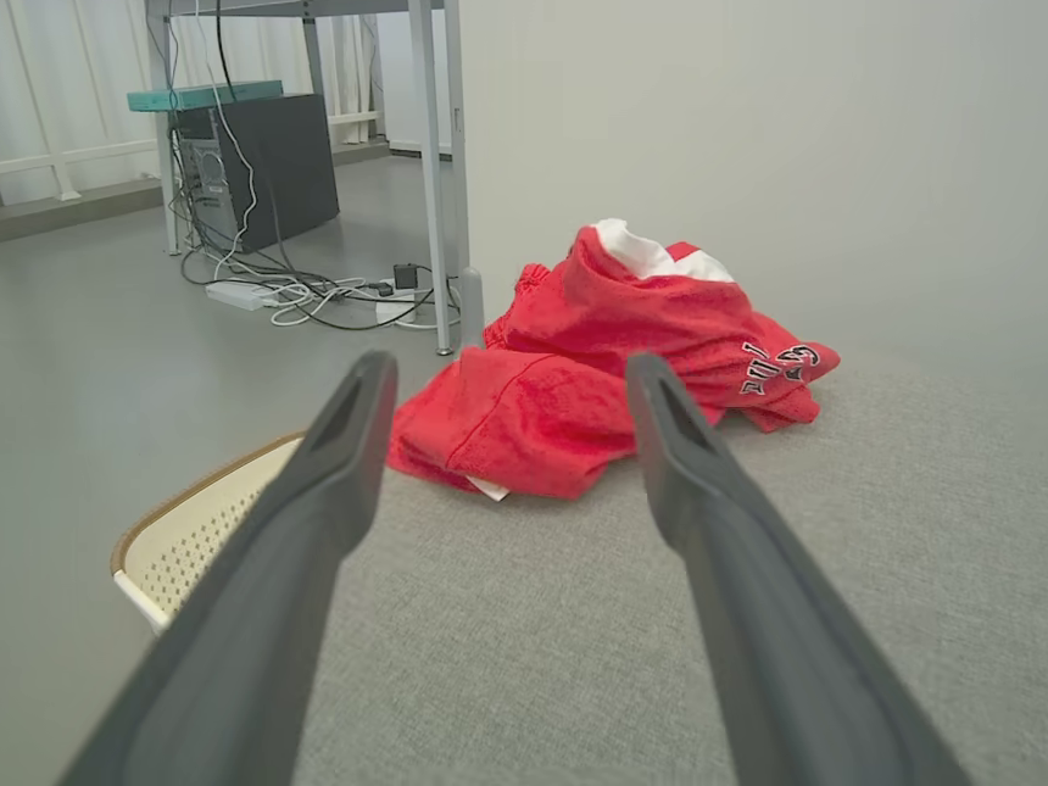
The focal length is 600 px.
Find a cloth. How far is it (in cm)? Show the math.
Location: (516, 424)
Endpoints: (565, 259), (628, 454)
Apparent size = sqrt((628 - 565)**2 + (454 - 259)**2) = 205 px
Physical size ~ 11.3 cm
Distance from the camera = focal length * physical size / apparent size = 600 * 11.3 / 205 = 33.1 cm
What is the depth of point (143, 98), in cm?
155.9
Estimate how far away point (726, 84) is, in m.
0.737
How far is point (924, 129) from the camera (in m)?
0.649
